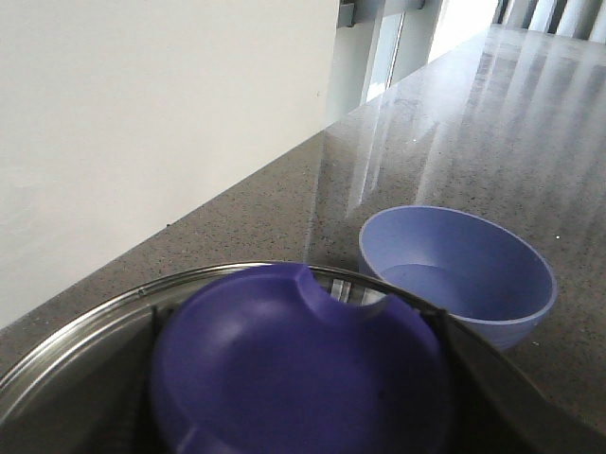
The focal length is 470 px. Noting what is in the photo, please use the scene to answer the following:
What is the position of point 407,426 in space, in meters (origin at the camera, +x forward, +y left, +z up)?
(0.083, -0.018, -0.038)

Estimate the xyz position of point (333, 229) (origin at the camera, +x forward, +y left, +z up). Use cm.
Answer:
(49.4, -3.2, -2.3)

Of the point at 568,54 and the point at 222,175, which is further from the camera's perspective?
the point at 568,54

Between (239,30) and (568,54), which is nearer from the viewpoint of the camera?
(239,30)

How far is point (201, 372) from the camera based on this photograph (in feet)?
0.283

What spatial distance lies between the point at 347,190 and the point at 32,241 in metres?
0.346

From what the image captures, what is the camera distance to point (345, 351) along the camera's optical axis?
9.3 cm

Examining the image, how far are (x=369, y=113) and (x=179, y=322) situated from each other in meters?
0.755

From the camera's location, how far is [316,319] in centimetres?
9.7

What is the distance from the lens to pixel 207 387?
0.277 ft

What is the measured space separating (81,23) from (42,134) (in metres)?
0.076

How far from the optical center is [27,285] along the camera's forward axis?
337 millimetres

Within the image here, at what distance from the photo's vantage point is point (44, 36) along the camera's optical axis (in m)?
0.281

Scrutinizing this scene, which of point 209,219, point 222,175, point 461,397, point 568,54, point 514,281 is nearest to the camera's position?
point 461,397

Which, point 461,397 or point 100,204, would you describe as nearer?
point 461,397

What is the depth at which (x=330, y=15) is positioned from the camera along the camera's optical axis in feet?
1.942

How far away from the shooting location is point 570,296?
0.446m

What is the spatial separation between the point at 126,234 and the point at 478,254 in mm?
313

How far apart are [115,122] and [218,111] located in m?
0.125

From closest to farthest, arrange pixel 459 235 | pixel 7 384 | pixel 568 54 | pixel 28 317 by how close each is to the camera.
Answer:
pixel 7 384 → pixel 28 317 → pixel 459 235 → pixel 568 54

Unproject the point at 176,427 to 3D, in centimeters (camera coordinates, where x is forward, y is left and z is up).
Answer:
(7.5, 2.0, -3.5)

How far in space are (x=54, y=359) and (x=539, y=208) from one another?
58.2cm

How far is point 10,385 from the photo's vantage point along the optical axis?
139 mm
